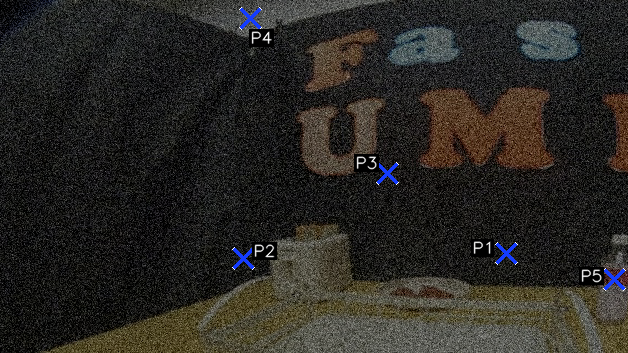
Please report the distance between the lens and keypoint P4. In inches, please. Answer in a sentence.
In this image, the depth of keypoint P4 is roughly 65.1 inches.
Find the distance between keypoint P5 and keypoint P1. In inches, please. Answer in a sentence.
The distance separating keypoint P5 and keypoint P1 is roughly 14.8 inches.
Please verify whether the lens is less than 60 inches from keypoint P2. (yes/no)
Yes
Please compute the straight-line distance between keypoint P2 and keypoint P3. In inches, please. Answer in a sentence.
Keypoint P2 and keypoint P3 are 22.5 inches apart.
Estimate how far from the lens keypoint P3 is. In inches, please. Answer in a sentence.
The distance from the camera to keypoint P3 comes out to 38.2 inches.
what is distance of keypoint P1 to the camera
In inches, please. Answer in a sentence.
Keypoint P1 lies at roughly 29.8 inches from the camera.
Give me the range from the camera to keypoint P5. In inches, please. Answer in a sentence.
Measured from the camera, keypoint P5 is 15.1 inches away.
